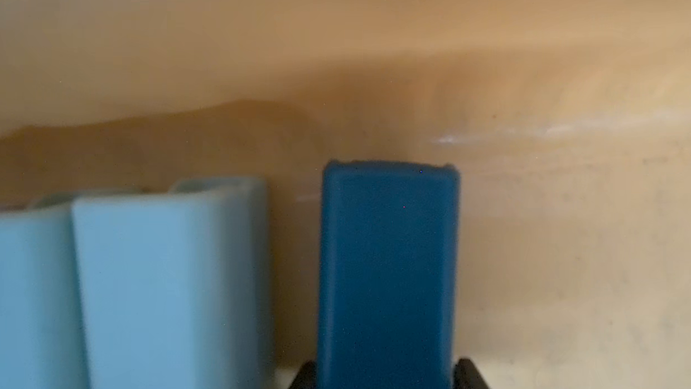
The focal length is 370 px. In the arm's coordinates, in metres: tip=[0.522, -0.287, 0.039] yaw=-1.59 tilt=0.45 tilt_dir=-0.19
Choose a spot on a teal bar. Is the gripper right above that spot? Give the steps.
Teal bar: at (387, 267)
Where the gripper would land: (393, 364)
Gap right in the picture ≈ -0.003 m
Gap up in the picture ≈ 0.029 m
Picture right, in the arm's axes = (cos(yaw), sin(yaw)) = (cos(-1.59), sin(-1.59)) = (-0.019, -1.000)
Picture up, in the arm's axes = (-sin(yaw), cos(yaw)) = (1.000, -0.019)
Move = gap right × picture right + gap up × picture up = -0.003 × (-0.019, -1.000) + 0.029 × (1.000, -0.019) = (0.029, 0.002) m
New position = tip + move = (0.522, -0.287) + (0.029, 0.002) = (0.551, -0.285) m
Distance to move = √(0.029² + 0.002²) = 0.029 m
Lined up (within 0.02 m)? 0.029 ≥ 0.02, so no
